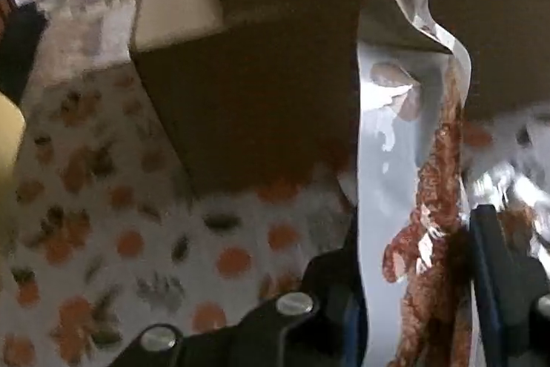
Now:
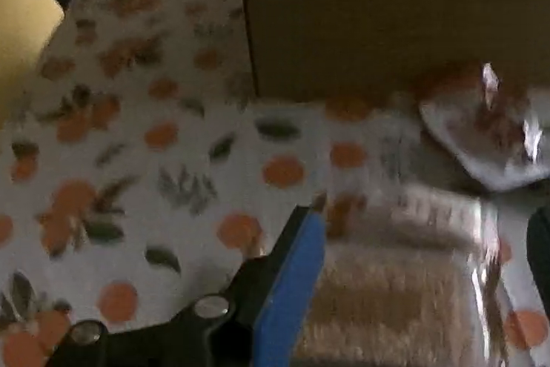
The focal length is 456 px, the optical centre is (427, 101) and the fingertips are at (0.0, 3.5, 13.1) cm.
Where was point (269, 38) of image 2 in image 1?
[193, 152]
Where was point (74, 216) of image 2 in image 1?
[80, 328]
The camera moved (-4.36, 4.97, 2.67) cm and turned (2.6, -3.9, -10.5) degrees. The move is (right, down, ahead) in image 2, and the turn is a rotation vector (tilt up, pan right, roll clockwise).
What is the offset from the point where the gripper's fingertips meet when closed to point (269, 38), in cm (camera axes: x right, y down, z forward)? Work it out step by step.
In image 1: (193, 152)
Lens distortion: large, but it has little effect on this depth
Without the rotation = (193, 152) rotated by (-2.6, 3.9, 10.5) degrees = (223, 131)
Shift in y = 131 - 38 = 93 px
Pixels from centre = 131 - 101 = 30 px
Depth = (focal length × move down - pixels from centre × move ahead) / shift = (456 × 4.97 - 30 × 2.67) / 93 = (2266.32 - 80.1) / 93 = 2186.22 / 93 = 23.5 cm
Right of the camera ≈ -8.6 cm
Down from the camera ≈ -3.4 cm
Offset = (right, down, depth) - fingertips = (-8.6, -3.4, 23.5) - (0.0, 3.5, 13.1) = (-8.6, -6.9, 10.4) cm
Between the fingers? no
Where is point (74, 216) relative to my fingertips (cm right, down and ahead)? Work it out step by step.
In image 1: (80, 328)
Lens distortion: too large to triangulate
Depth by eye ≈ 17.2 cm
Right of the camera ≈ -17.7 cm
Down from the camera ≈ 5.7 cm
Offset = (right, down, depth) - fingertips = (-17.7, 5.7, 17.2) - (0.0, 3.5, 13.1) = (-17.7, 2.2, 4.1) cm
Between the fingers? no
